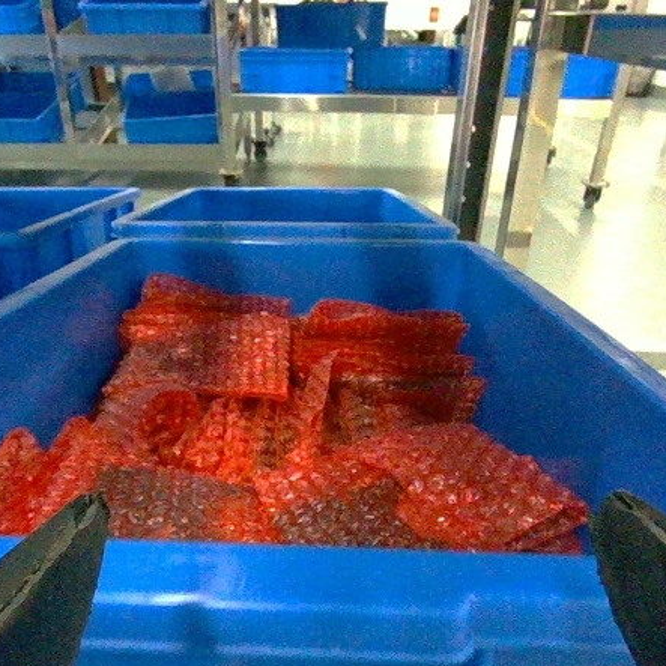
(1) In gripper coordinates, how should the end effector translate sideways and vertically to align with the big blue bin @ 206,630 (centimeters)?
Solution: left: 3.0 centimeters, down: 5.6 centimeters
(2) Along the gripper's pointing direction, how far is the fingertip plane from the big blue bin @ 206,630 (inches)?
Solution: ~0.7 inches
